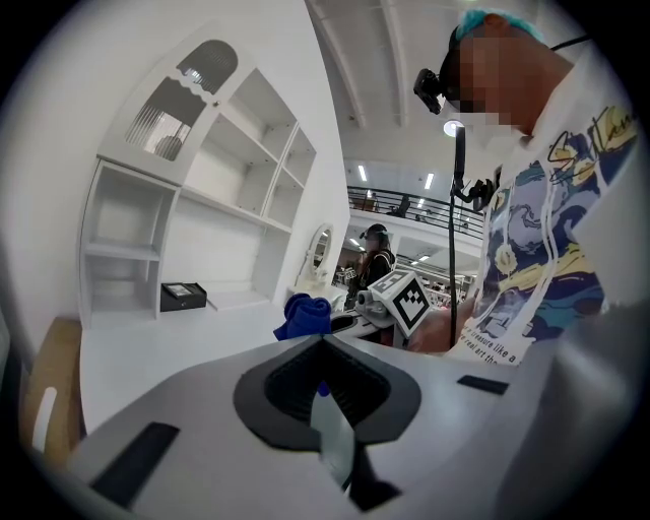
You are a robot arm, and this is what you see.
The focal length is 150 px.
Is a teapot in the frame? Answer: no
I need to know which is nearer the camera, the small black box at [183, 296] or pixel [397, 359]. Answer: pixel [397, 359]
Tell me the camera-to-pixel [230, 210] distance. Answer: approximately 0.66 m
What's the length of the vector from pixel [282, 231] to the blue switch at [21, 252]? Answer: no blue switch in this image
